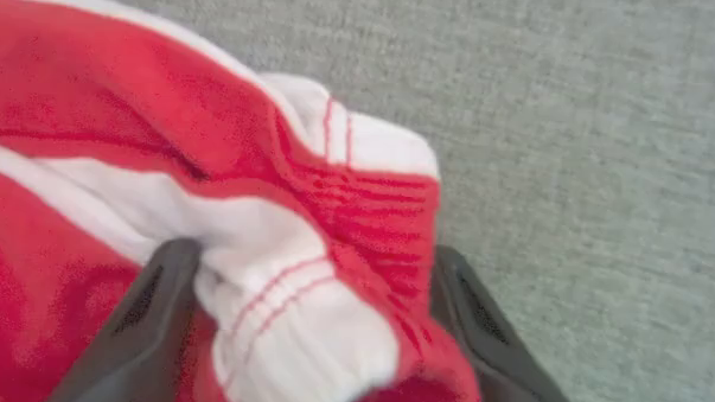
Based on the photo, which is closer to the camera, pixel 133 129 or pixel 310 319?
pixel 310 319

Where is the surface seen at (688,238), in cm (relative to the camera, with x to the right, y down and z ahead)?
(5.3, 0.6, 10.2)

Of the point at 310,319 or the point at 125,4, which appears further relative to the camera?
the point at 125,4

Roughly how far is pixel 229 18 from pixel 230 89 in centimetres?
1.7

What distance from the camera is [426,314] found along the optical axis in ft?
0.300

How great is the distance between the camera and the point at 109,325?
8.3 centimetres

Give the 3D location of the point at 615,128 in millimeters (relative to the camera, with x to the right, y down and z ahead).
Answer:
(43, -12, 103)

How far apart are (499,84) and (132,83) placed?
0.064 metres

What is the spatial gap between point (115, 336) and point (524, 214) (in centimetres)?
6.9

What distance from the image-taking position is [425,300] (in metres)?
0.094

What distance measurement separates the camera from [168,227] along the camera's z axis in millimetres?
102

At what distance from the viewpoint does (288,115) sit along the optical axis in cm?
9.8

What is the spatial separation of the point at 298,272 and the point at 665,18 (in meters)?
0.075

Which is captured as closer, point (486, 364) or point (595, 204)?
point (486, 364)

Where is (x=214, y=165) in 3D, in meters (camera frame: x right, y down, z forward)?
(-0.025, -0.006, 0.100)

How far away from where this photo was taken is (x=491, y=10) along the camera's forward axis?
106 millimetres

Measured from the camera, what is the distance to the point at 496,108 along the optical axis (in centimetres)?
10.4

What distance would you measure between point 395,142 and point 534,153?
0.079 feet

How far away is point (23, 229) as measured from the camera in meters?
0.102

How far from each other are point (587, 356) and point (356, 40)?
66 mm

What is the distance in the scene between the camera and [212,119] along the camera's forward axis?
0.330ft
